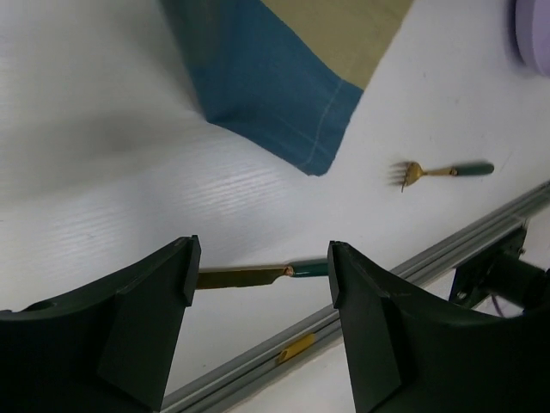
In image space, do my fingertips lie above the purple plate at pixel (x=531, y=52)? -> No
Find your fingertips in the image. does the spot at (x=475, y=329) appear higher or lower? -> Lower
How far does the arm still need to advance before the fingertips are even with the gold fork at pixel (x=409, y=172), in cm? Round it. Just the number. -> 15
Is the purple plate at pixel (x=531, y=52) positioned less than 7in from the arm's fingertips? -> No
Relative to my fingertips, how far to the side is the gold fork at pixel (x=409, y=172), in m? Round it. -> right 0.13
